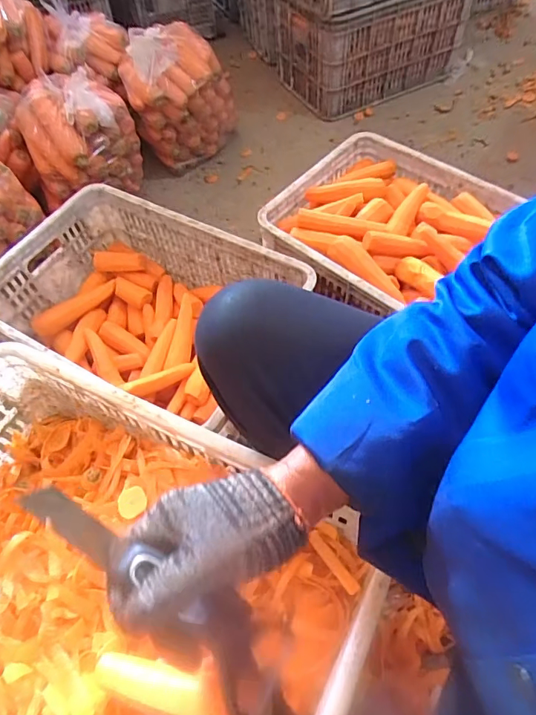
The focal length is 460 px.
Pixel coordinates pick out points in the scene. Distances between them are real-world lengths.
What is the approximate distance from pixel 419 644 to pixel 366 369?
532mm

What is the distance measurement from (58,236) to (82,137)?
328 millimetres

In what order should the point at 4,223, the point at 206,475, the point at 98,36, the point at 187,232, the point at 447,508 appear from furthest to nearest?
the point at 98,36 > the point at 4,223 > the point at 187,232 > the point at 206,475 > the point at 447,508

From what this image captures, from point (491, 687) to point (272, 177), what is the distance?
4.292 ft

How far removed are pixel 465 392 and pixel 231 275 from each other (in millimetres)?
634

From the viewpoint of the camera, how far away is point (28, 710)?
0.508m

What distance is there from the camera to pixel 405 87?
1.531 m

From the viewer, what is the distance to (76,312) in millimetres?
956

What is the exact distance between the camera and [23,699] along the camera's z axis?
0.516 meters

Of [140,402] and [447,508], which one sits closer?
[447,508]

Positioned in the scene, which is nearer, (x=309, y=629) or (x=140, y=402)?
(x=309, y=629)

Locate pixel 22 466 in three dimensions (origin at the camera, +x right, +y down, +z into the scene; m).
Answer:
(-0.404, 0.180, 0.762)

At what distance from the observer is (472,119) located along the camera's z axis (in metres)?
1.438

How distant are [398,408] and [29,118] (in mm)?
1195

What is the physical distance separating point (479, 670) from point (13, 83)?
159.5 centimetres

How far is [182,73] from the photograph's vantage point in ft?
3.918

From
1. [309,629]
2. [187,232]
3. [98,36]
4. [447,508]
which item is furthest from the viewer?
[98,36]

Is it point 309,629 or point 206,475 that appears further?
point 206,475

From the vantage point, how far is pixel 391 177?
37.29 inches

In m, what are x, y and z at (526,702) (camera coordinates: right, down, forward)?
(0.134, 0.179, 0.241)

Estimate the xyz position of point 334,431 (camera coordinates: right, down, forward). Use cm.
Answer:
(4.7, 5.2, 32.7)

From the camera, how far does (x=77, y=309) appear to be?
958 millimetres

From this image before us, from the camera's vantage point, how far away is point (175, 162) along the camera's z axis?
136.7 cm
